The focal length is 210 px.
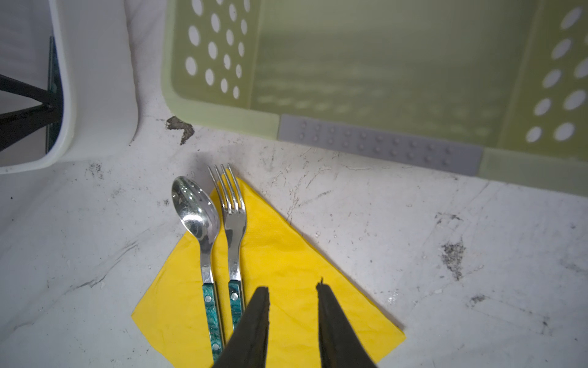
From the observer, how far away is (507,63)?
0.136 meters

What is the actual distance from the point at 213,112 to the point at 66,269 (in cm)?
31.7

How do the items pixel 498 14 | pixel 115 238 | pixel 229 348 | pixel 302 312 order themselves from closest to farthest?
pixel 229 348
pixel 498 14
pixel 302 312
pixel 115 238

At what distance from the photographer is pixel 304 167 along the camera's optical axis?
0.577 feet

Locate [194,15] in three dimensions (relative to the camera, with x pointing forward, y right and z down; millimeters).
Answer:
(111, -52, -82)

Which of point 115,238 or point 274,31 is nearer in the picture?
point 274,31

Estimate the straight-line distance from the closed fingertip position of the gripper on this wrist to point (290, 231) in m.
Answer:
0.087

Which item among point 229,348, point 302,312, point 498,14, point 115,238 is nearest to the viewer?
point 229,348

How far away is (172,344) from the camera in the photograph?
221mm

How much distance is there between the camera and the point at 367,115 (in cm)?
15.9

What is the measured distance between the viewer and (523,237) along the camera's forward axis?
144 millimetres

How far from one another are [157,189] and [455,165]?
0.242 m

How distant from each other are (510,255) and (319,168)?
0.483 feet

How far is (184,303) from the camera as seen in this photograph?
0.214 meters

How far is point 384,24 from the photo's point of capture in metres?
0.150

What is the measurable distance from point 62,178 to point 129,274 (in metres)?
0.135

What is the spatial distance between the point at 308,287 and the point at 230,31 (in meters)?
0.197

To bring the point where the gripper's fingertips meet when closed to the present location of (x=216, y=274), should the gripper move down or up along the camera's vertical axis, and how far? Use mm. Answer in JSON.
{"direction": "down", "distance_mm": 37}

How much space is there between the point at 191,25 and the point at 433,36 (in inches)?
6.20

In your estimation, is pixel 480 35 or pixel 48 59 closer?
pixel 480 35

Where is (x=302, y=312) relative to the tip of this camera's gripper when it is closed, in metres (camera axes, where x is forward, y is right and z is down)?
(0.091, 0.012, 0.063)

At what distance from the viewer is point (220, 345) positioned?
199 millimetres

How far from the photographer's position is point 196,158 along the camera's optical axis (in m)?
0.199

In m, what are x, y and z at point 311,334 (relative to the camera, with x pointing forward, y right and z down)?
(0.185, 0.019, 0.130)

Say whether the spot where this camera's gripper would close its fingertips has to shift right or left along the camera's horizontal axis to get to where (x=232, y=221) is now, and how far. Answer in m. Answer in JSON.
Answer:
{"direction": "left", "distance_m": 0.053}

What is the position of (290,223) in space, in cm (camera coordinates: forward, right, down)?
(18.3, 0.0, 3.8)
